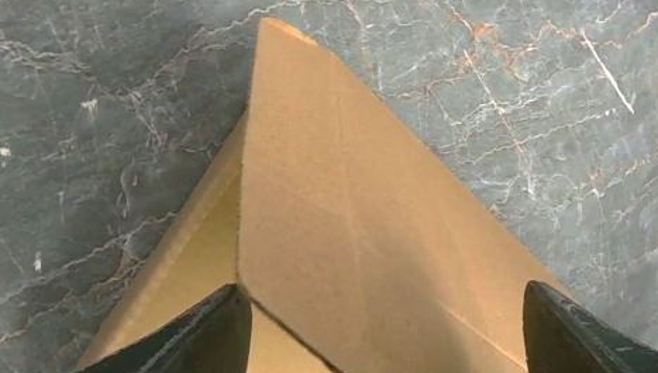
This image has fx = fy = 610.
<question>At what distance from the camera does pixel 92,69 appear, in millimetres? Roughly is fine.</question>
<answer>Roughly 187mm</answer>
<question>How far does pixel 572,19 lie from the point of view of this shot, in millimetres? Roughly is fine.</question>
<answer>Roughly 308mm</answer>
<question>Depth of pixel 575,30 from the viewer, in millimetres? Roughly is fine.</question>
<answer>Roughly 310mm</answer>
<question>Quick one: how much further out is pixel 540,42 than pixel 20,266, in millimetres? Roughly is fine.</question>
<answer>Roughly 116mm</answer>
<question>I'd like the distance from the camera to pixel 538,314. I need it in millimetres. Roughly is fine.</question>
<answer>Roughly 128mm</answer>
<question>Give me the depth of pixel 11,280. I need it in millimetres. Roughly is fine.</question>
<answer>Roughly 178mm</answer>
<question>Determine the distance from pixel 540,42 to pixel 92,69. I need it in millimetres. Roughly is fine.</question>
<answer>Roughly 207mm</answer>
